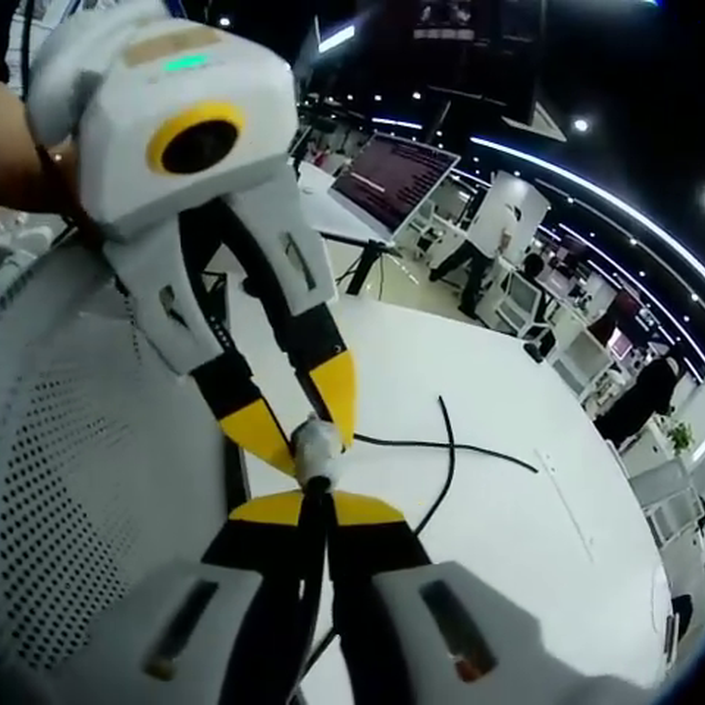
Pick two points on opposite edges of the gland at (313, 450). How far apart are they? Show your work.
Physical size ≈ 2.0 cm
Edges: (294, 453), (340, 448)
Size in the image = √((340 - 294)² + (453 - 448)²) = 46 px
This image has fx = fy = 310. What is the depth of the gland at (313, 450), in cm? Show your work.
Distance from the camera = focal length × physical size / size in the image = 310 × 2.0 / 46 = 13.5 cm
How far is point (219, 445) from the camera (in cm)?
31.6
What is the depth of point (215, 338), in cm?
11.6
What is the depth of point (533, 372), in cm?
85.5
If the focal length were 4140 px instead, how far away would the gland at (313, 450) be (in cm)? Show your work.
Distance from the camera = focal length × physical size / size in the image = 4140 × 2.0 / 46 = 180.0 cm
